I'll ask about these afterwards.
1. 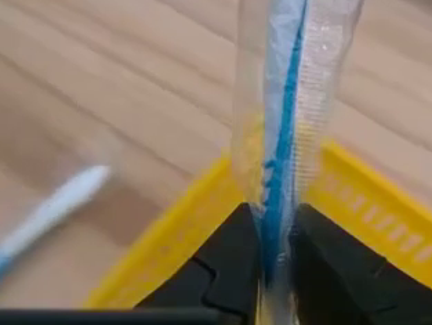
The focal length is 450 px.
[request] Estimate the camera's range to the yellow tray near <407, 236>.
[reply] about 7.3in
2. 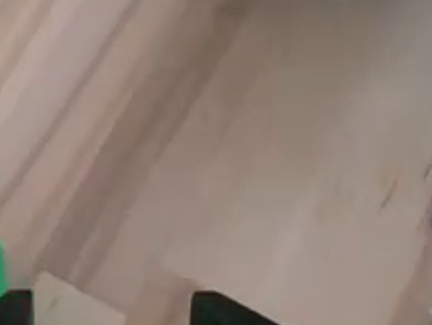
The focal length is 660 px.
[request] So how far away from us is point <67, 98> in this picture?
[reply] about 11.7in
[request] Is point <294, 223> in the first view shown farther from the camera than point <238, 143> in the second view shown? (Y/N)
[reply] N
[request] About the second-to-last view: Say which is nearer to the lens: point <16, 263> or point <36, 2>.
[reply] point <16, 263>
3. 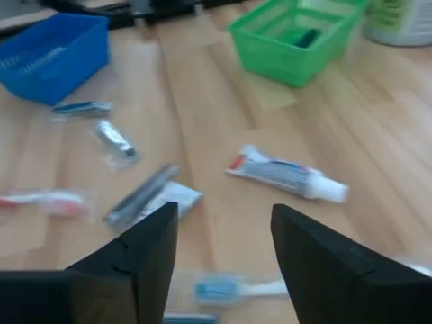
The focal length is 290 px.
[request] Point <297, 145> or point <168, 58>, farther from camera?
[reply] point <168, 58>
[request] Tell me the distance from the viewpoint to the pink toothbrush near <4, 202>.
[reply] about 10.7in
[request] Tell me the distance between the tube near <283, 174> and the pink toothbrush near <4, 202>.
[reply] about 10.4in
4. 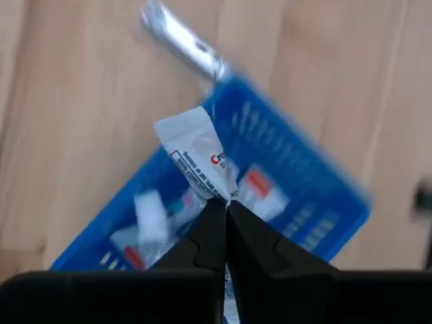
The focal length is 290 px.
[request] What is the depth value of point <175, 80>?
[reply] about 8.4in
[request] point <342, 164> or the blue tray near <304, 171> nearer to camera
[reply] the blue tray near <304, 171>
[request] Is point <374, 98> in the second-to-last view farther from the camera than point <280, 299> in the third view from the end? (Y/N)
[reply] Y
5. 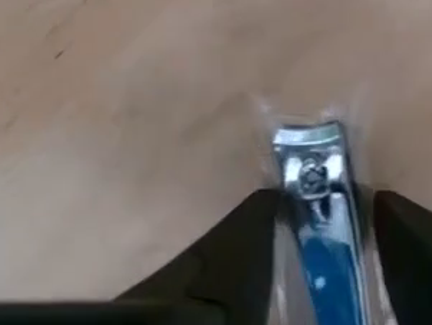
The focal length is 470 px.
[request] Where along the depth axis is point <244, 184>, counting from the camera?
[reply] about 4.0in
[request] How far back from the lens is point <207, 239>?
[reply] about 3.2in
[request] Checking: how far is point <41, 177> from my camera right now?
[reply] about 4.3in
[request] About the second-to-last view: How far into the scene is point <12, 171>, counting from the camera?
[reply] about 7.8in
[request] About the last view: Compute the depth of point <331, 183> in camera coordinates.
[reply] about 3.7in
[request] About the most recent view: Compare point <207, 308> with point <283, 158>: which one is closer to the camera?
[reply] point <207, 308>
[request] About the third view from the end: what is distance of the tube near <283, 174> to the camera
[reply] about 9.7in
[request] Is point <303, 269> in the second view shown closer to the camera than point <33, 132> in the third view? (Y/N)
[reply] Y
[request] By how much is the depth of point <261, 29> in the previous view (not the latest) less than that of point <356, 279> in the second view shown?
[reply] 2.5in
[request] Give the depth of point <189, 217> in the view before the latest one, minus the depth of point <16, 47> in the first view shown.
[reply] -3.2in
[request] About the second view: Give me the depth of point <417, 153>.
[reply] about 12.2in
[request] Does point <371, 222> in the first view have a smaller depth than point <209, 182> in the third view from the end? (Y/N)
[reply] Y
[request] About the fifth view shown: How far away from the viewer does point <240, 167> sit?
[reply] about 4.0in
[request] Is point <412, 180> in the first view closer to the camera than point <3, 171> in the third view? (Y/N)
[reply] Y
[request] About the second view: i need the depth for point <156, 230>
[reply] about 11.0in
